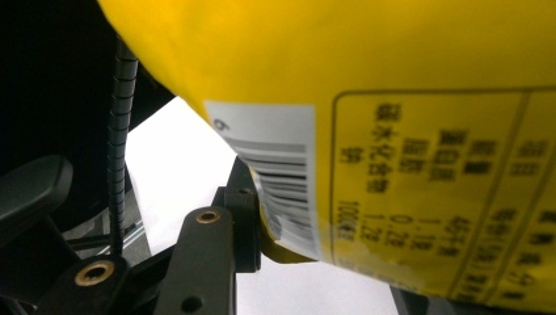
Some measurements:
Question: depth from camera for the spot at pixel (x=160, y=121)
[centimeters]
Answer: 41.3 cm.

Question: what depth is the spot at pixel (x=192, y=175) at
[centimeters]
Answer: 31.3 cm from the camera.

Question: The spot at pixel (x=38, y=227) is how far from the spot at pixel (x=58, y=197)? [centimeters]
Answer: 3.2 cm or so.

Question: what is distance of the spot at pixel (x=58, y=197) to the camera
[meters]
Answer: Roughly 0.250 m.

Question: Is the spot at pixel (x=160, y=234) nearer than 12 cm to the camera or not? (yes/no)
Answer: No

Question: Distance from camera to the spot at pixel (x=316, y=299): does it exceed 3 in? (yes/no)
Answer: Yes

